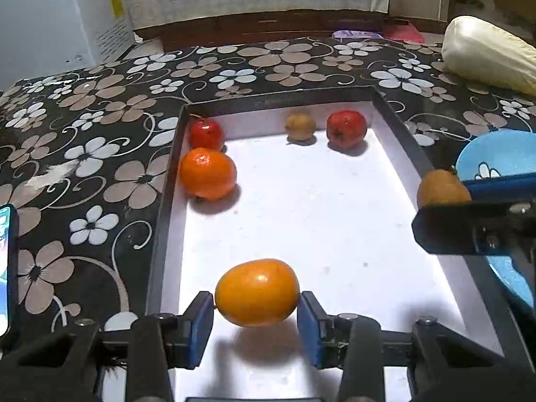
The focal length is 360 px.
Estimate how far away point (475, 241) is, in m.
0.10
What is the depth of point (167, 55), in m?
0.51
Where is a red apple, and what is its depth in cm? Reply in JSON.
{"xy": [346, 126], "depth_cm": 27.9}
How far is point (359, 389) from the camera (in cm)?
6.5
